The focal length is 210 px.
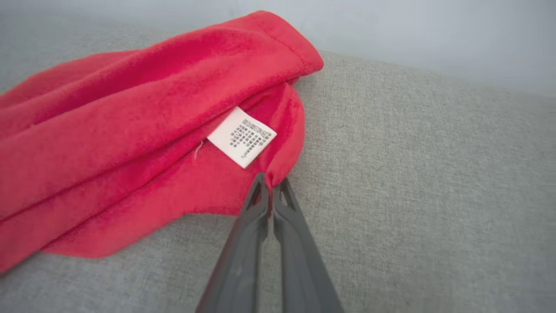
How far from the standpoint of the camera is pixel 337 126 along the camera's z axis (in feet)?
0.443

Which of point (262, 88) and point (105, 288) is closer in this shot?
point (105, 288)

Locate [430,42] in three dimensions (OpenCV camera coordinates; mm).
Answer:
(190, -140, 256)

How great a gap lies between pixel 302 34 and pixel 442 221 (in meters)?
0.272

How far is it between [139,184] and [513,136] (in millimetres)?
247

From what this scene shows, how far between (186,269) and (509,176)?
195 millimetres

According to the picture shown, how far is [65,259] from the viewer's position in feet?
0.315

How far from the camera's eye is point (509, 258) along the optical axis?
10.5cm

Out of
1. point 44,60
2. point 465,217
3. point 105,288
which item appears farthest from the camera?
point 44,60

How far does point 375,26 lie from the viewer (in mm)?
256

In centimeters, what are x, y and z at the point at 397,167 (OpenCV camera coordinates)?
(7.1, 0.7, 12.4)

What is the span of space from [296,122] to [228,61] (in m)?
0.058

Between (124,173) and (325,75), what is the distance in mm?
143

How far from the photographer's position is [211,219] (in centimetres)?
11.0

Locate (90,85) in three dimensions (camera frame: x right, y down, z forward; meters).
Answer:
(-0.108, -0.040, 0.119)

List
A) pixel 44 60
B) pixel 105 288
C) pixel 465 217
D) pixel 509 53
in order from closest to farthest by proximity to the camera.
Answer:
pixel 105 288 < pixel 465 217 < pixel 44 60 < pixel 509 53

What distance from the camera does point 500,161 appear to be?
0.132 metres

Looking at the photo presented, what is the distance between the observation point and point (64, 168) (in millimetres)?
99

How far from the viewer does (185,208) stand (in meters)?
0.110

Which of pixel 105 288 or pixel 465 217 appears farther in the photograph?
pixel 465 217

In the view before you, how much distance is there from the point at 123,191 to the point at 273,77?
0.107 m

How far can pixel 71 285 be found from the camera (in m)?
0.090

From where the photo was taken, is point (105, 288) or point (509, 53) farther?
point (509, 53)
